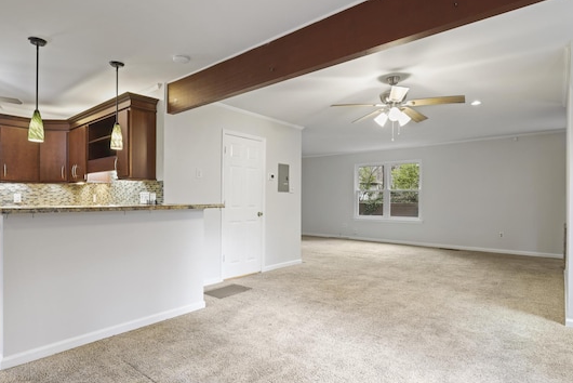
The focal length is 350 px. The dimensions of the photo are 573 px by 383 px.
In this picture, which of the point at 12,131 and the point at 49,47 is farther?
the point at 12,131

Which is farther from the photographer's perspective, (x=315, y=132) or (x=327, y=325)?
(x=315, y=132)

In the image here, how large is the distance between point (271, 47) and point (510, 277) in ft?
15.5

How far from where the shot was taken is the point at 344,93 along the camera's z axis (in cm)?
434

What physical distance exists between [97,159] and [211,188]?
163cm

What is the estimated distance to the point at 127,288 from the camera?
9.60 feet

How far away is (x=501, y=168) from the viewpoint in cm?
731

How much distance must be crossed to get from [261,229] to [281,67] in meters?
2.95

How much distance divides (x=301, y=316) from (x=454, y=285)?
2484 millimetres

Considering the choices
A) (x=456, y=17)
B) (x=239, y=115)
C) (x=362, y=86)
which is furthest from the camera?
(x=239, y=115)

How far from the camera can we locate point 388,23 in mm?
2239

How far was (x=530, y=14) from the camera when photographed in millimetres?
2546

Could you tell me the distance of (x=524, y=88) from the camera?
4.22 metres

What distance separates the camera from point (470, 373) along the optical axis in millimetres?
2281

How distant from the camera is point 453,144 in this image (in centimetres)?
794

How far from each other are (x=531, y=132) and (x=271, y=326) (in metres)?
6.60

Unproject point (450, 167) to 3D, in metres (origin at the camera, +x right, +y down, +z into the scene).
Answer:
(3.70, -0.54, 7.97)

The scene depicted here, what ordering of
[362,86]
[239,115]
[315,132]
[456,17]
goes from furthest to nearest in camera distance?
[315,132], [239,115], [362,86], [456,17]

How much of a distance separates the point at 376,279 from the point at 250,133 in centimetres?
279

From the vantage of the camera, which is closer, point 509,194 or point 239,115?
point 239,115

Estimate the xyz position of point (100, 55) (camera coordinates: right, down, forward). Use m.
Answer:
(-1.75, -1.27, 3.23)

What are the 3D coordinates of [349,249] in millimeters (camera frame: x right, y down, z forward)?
(1395, 1286, 7698)

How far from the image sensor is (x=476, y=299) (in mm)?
4020
